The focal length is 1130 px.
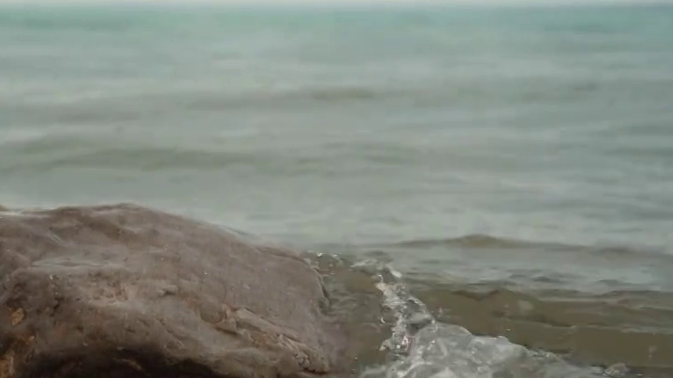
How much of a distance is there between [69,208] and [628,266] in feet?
13.3

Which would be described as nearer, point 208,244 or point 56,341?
point 56,341

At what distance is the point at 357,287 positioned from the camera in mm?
6645

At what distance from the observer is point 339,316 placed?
596 cm

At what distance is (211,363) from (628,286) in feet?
11.3

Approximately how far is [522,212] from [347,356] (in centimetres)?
482

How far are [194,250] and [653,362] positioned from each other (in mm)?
2335

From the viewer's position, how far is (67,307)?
4.46 meters

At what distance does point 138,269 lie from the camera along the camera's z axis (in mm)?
4854

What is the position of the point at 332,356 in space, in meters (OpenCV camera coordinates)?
(-0.02, 0.78, 5.28)

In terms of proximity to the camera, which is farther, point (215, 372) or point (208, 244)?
point (208, 244)

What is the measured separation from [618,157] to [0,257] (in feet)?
32.8

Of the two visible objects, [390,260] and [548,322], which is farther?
[390,260]

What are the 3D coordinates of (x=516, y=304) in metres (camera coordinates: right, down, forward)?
(1.04, 0.67, 6.69)

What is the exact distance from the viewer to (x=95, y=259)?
490cm

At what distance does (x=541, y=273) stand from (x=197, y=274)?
305 cm

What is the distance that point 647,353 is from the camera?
584 cm

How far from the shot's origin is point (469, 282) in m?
7.13

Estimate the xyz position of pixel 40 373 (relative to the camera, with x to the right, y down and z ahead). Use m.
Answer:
(-1.17, 0.73, 4.40)

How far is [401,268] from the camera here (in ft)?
24.5

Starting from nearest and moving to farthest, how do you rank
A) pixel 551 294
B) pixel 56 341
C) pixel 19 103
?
pixel 56 341, pixel 551 294, pixel 19 103

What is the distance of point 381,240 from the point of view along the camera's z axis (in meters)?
8.68

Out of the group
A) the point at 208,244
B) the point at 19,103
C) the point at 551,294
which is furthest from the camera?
the point at 19,103
